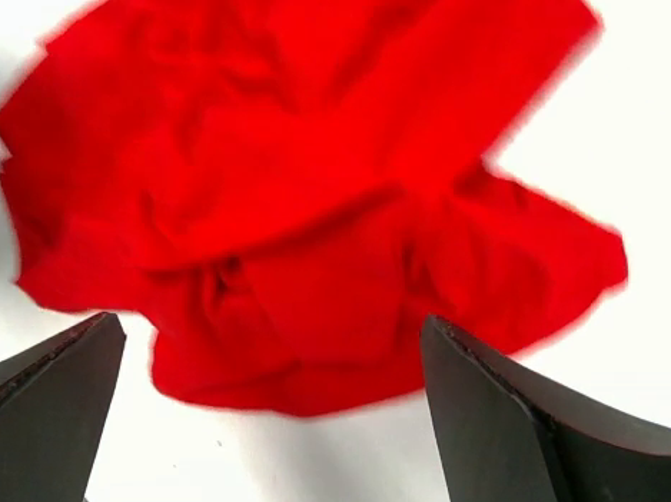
how far is the hand from the cloth at column 246, row 143 at the finger tips
Options: 0.50 m | 0.19 m | 0.31 m | 0.12 m
=> 0.12 m
